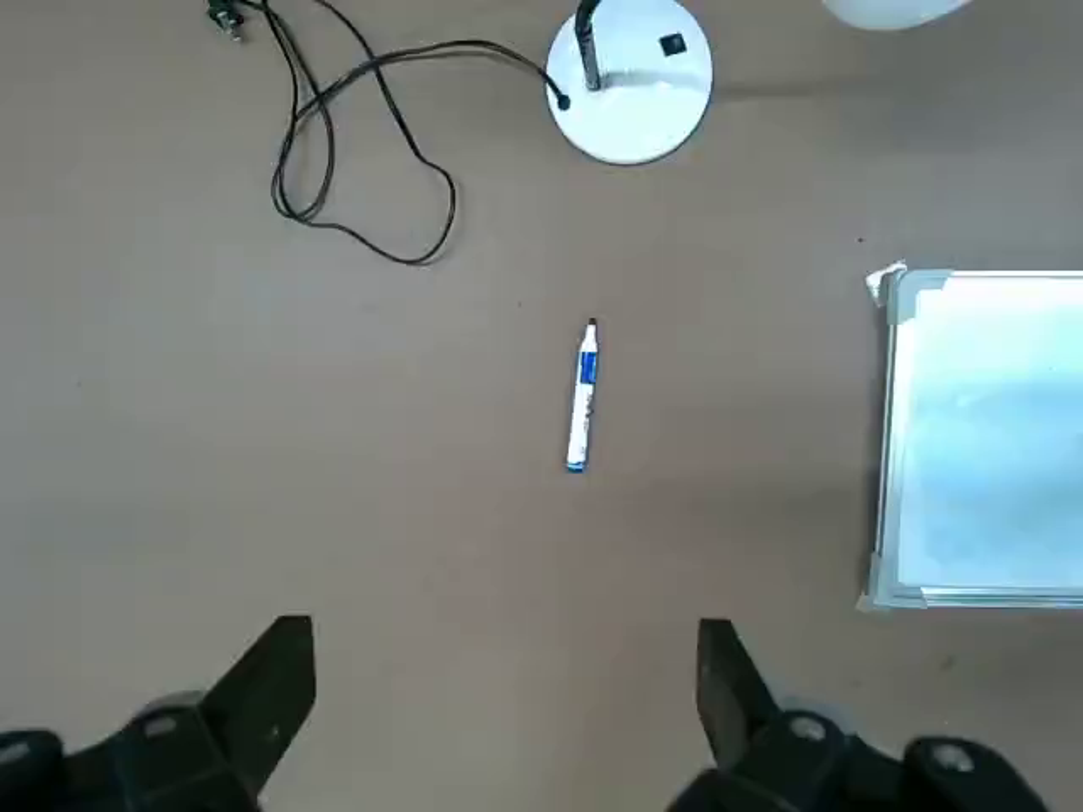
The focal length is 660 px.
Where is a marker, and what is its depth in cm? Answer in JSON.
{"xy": [588, 351], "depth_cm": 57.6}
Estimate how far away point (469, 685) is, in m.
0.620
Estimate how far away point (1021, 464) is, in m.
0.570
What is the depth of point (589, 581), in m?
0.605
